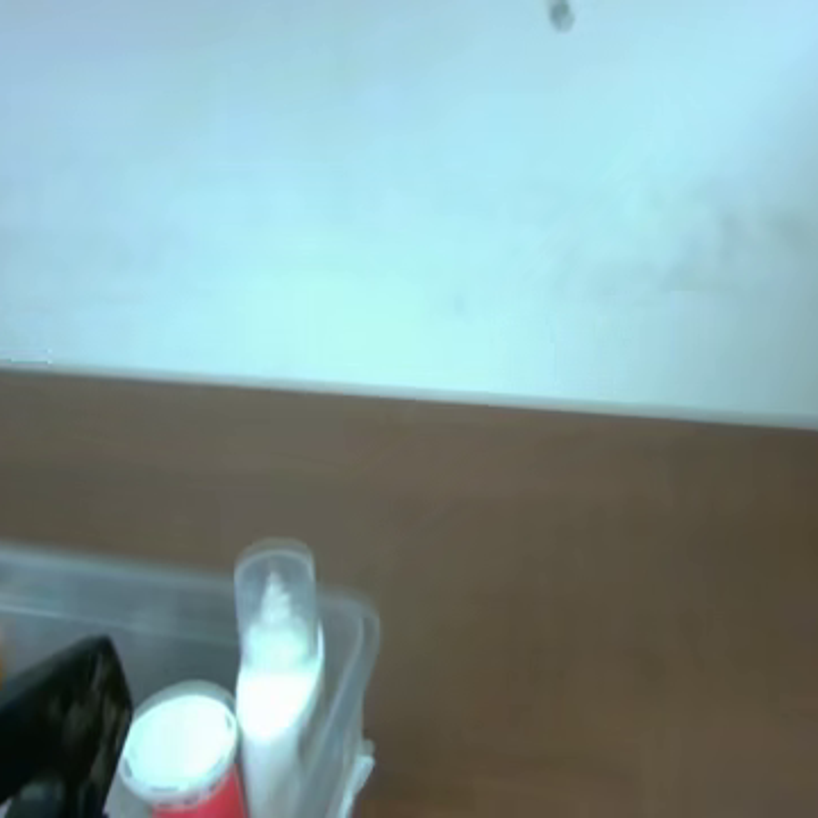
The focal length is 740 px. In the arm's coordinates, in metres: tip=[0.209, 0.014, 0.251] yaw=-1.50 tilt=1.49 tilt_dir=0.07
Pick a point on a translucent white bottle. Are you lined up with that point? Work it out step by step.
Translucent white bottle: pixel (278, 680)
Spot straight below the gripper: below the picture
Error right in the picture: about -0.070 m
Error up in the picture: about 0.118 m
Picture right, in the arm's axes = (cos(yaw), sin(yaw)) = (cos(-1.50), sin(-1.50)) = (0.071, -0.997)
Picture up, in the arm's axes = (-sin(yaw), cos(yaw)) = (0.997, 0.071)
Move = error right * picture right + error up * picture up = -0.070 * (0.071, -0.997) + 0.118 * (0.997, 0.071) = (0.113, 0.078) m
Goal = tip + move = (0.209, 0.014) + (0.113, 0.078) = (0.322, 0.092) m
Length of the move = sqrt(0.113^2 + 0.078^2) = 0.137 m
Lined up (within 0.02 m)? 0.137 >= 0.02, so no
